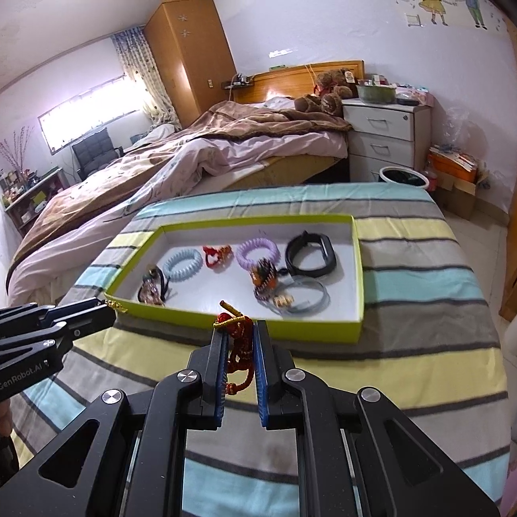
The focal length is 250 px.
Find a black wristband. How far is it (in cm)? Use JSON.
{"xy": [304, 239], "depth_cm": 28.1}
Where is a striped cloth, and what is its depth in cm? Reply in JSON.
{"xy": [428, 347], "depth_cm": 15.3}
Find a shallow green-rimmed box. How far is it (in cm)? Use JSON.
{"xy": [344, 289], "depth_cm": 22.7}
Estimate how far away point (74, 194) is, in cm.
134.1
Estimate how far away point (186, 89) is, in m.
1.97
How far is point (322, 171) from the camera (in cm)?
122.5
